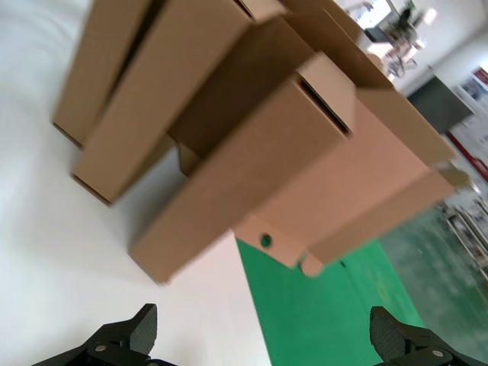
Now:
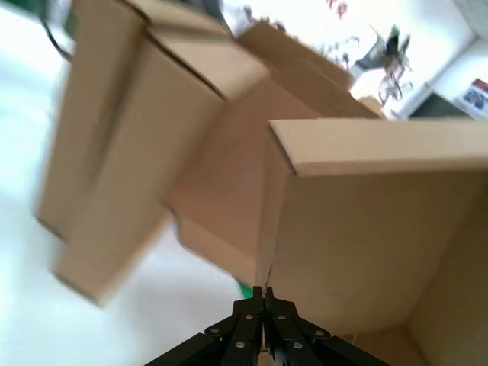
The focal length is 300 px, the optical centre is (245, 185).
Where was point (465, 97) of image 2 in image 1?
[464, 86]
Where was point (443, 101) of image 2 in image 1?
[443, 86]
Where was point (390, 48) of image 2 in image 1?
[402, 20]
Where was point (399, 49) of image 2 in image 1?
[411, 23]
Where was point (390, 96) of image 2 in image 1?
[392, 71]
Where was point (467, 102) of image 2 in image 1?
[465, 91]
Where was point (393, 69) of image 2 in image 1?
[401, 44]
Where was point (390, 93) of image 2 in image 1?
[393, 68]
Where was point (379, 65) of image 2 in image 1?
[387, 38]
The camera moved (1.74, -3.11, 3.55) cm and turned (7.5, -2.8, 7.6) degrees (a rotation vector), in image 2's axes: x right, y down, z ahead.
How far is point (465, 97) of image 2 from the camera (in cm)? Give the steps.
Same point in image 1: (464, 86)
Lens distortion: small
With the camera's turn undone = (464, 86) rotated by (-7.5, 2.8, -7.6) degrees = (465, 97)
Disparity in x = 465 − 465 = 0 px, too small to triangulate
Depth by eye ≈ 627.6 cm
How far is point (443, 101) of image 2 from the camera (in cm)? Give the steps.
Same point in image 1: (443, 86)
Lens distortion: small
With the camera's turn undone = (443, 86) rotated by (-7.5, 2.8, -7.6) degrees = (444, 100)
Disparity in x = 444 − 443 = 1 px, too small to triangulate
Depth by eye ≈ 652.0 cm
